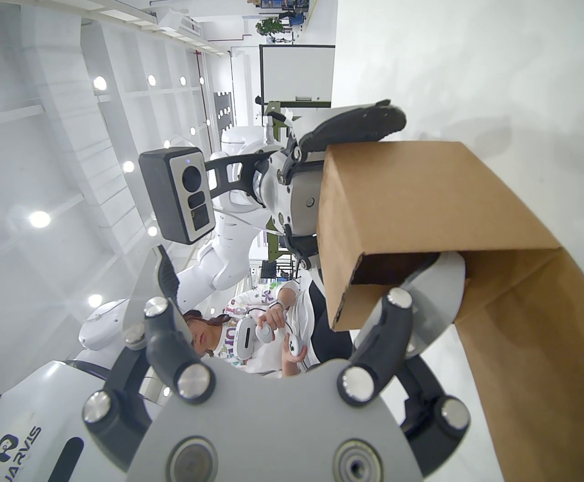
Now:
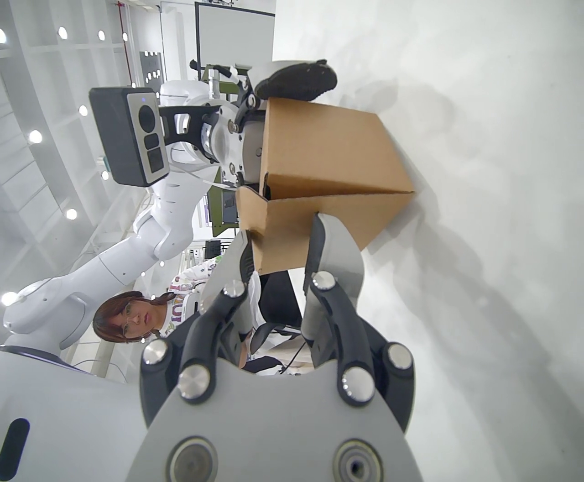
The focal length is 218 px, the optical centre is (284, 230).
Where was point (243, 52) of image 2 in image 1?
[306, 84]
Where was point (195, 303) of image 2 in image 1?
[247, 329]
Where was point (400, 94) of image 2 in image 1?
[513, 136]
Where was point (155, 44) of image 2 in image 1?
[227, 85]
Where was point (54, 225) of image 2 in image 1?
[138, 240]
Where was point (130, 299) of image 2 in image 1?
[189, 317]
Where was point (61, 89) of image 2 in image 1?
[151, 127]
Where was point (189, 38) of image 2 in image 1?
[255, 77]
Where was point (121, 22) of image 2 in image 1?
[198, 68]
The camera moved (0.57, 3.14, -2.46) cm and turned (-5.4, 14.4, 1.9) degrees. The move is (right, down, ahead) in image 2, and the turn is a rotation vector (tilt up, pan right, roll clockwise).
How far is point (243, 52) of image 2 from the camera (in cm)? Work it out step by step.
Match in image 1: (306, 84)
Lens distortion: too large to triangulate
Depth by eye ≈ 127.4 cm
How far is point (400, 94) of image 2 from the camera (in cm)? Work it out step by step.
Match in image 1: (513, 136)
Lens distortion: too large to triangulate
Depth by eye ≈ 13.6 cm
